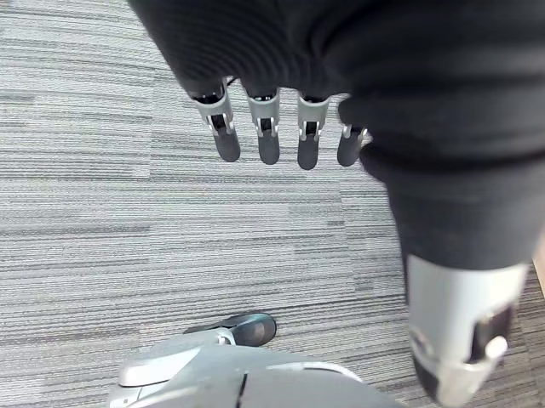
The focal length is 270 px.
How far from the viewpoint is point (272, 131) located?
170mm

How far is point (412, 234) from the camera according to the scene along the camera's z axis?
0.217 ft

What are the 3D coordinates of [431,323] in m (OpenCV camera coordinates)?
(0.041, 0.028, 0.072)

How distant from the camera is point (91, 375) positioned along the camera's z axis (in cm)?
47.9

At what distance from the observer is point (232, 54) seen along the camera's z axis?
0.077m

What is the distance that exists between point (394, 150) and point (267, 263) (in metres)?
0.519

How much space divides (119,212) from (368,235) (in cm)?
54.3

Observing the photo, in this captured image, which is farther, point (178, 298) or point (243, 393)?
point (178, 298)

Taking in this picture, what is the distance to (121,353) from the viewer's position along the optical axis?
490 millimetres

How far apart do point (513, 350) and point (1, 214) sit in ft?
3.882

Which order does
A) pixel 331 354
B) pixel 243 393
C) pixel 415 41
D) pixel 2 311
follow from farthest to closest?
pixel 331 354 > pixel 2 311 > pixel 243 393 > pixel 415 41

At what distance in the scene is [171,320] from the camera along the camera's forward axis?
513mm

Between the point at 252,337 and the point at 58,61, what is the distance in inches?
27.98

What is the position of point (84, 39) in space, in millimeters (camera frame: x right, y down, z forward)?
(-429, -399, 588)

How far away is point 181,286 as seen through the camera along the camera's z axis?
522mm

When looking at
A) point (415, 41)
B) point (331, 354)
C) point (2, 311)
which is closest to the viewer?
point (415, 41)

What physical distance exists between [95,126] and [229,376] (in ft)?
2.139

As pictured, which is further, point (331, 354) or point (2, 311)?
point (331, 354)

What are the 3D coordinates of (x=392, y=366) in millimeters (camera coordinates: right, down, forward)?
(264, 343, 620)

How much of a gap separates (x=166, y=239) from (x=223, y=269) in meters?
0.130

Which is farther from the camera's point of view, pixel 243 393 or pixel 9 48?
pixel 9 48

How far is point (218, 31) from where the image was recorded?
0.069 metres

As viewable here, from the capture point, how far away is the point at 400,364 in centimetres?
62.6
